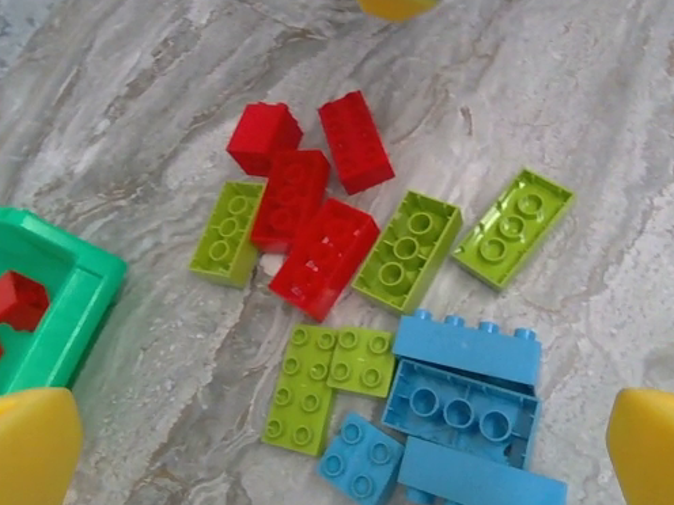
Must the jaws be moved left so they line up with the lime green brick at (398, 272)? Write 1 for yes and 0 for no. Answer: 0
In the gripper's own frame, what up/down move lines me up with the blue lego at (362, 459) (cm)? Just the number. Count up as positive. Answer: -13.1
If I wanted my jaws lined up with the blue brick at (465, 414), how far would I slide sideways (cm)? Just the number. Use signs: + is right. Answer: 5.6
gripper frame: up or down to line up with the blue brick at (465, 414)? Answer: down
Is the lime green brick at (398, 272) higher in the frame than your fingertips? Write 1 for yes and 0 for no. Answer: 1
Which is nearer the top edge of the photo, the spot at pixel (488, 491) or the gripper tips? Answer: the gripper tips
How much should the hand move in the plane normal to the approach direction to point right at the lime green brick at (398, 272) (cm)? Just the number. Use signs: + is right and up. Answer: 3.1, -7.6
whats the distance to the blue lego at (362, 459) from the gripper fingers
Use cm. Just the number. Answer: 16.6
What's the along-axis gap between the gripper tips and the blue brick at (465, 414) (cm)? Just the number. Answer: 10.9
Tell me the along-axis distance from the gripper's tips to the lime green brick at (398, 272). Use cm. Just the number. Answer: 17.6
